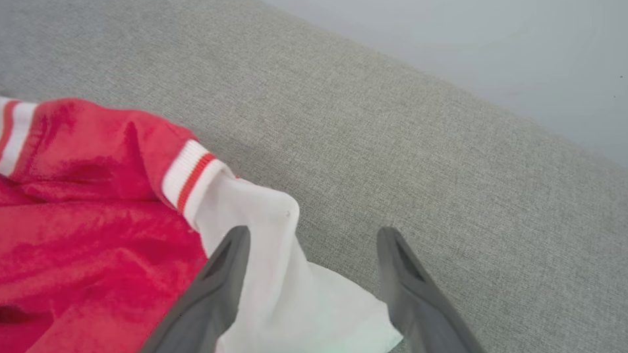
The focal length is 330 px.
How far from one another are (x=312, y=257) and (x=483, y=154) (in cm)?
14.3

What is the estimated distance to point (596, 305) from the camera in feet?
0.607

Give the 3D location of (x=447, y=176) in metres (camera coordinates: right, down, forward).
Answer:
(0.088, 0.000, 0.216)

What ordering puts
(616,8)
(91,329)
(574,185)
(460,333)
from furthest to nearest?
(616,8)
(574,185)
(91,329)
(460,333)

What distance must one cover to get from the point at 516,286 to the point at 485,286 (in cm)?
1.9

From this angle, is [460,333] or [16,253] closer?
[460,333]

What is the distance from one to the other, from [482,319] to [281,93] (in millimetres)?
190

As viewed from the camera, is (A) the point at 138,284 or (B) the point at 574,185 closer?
(A) the point at 138,284

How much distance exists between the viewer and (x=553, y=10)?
0.316 m

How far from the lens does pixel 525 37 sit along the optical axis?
349 millimetres

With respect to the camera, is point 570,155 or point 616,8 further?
point 616,8

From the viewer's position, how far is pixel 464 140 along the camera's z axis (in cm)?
23.4

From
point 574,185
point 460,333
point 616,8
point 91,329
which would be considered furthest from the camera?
point 616,8

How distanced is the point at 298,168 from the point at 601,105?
1.247 ft

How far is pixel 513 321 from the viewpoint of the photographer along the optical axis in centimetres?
17.6

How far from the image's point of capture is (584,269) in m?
0.195

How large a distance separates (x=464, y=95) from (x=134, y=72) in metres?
0.253

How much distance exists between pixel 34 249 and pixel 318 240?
0.444 ft

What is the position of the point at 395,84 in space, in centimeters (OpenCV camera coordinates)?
(6.3, -7.2, 25.7)

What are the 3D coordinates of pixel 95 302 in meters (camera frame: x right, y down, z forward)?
(-0.094, 0.055, 0.137)

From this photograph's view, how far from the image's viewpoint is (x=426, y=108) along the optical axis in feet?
0.810

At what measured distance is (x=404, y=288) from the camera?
0.083 meters

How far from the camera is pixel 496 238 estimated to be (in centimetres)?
19.8
